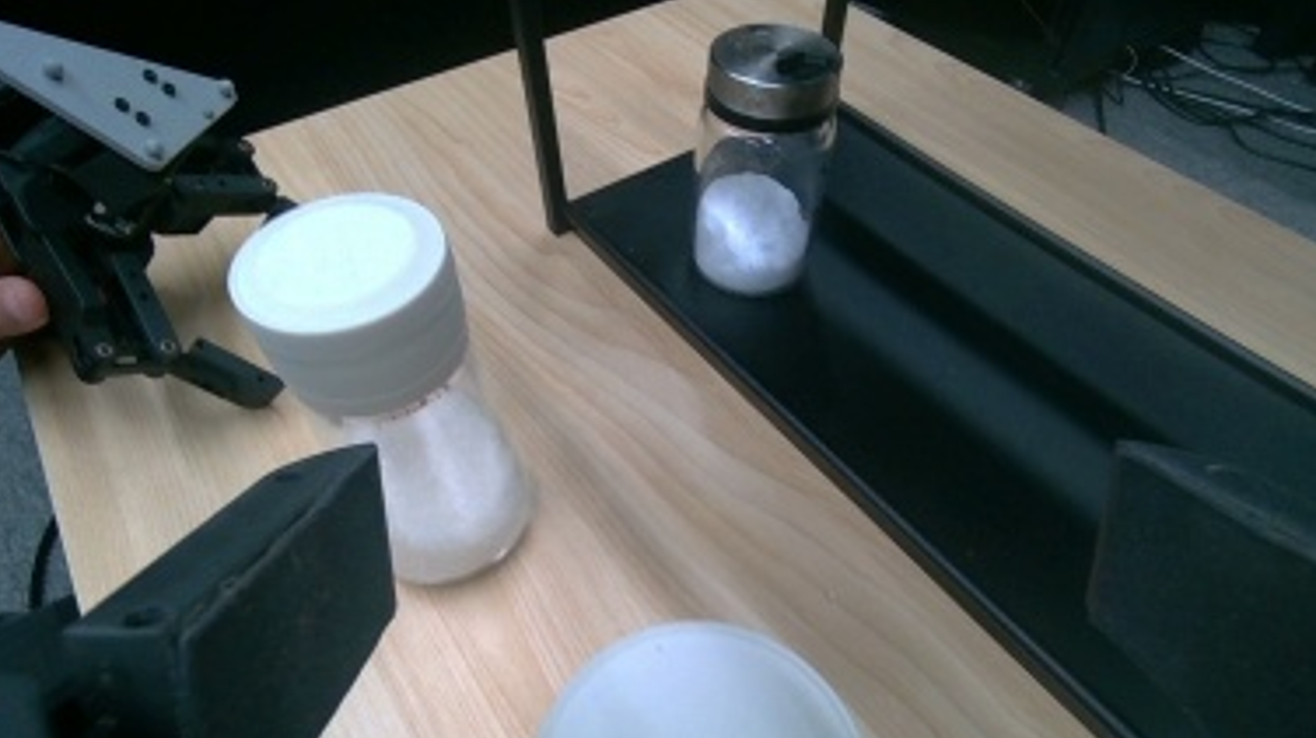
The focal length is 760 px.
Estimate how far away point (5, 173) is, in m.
0.278
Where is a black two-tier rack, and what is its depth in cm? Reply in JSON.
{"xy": [1006, 400], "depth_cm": 31.9}
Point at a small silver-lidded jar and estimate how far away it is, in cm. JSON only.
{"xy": [764, 155], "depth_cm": 29.9}
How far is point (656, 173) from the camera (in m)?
0.420
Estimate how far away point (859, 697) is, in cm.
25.1
